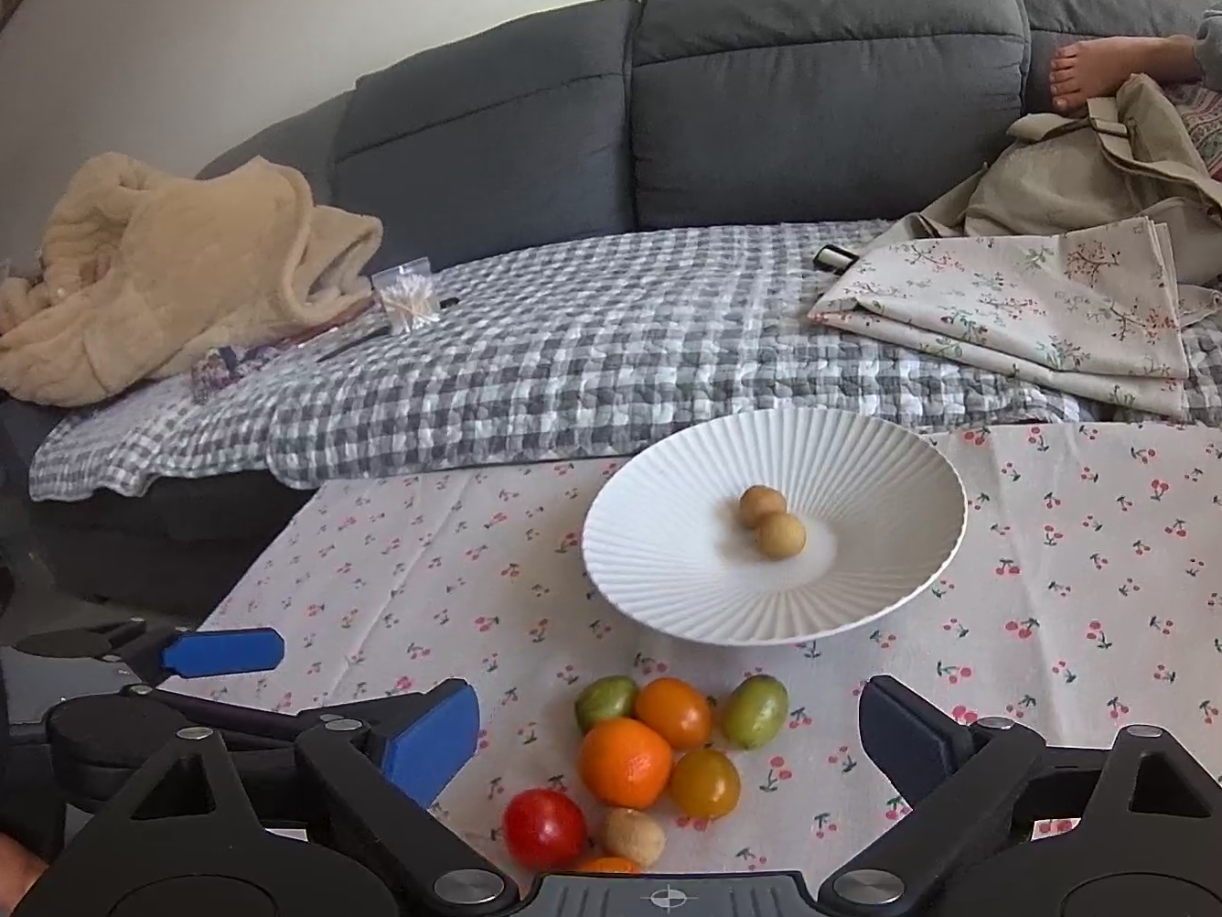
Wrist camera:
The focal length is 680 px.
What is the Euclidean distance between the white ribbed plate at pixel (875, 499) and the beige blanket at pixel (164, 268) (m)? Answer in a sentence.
The distance is about 1.248m.
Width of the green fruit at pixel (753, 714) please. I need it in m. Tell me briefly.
Something like 0.034m.
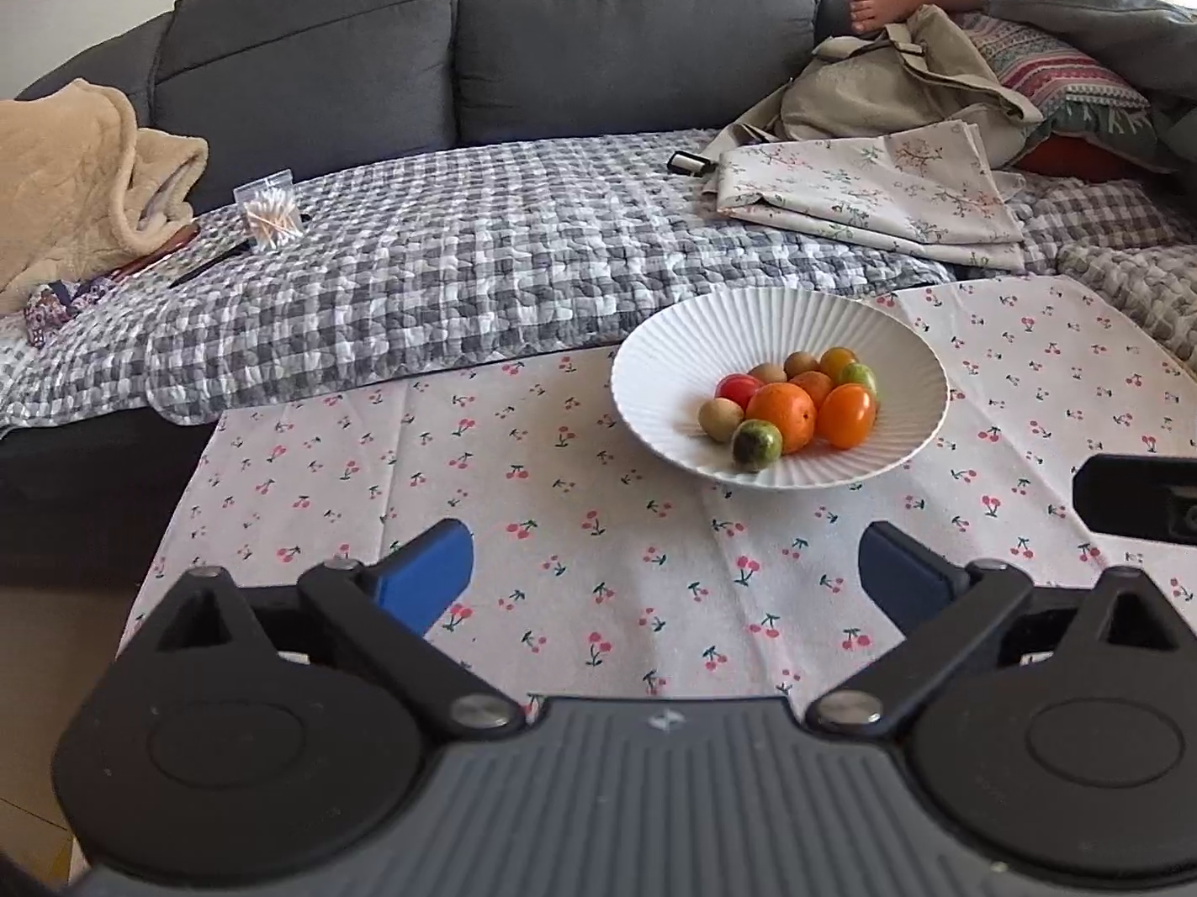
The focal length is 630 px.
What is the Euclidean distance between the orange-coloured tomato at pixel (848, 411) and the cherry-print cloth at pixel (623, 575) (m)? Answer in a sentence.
The distance is about 0.156m.
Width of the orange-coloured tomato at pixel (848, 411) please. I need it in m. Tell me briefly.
Something like 0.033m.
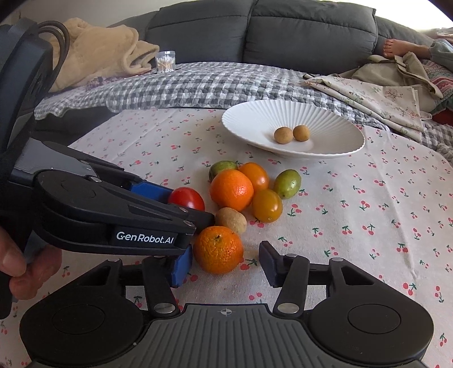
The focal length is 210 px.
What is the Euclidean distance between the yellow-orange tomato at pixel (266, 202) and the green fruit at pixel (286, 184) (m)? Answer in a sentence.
The distance is about 0.038m.
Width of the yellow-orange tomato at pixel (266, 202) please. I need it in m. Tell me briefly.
Something like 0.027m.
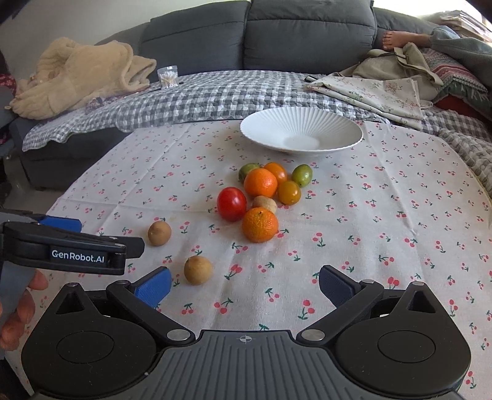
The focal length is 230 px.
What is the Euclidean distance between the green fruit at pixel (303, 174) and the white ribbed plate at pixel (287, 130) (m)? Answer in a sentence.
The distance is about 0.172m.
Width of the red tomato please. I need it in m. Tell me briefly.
Something like 0.033m.
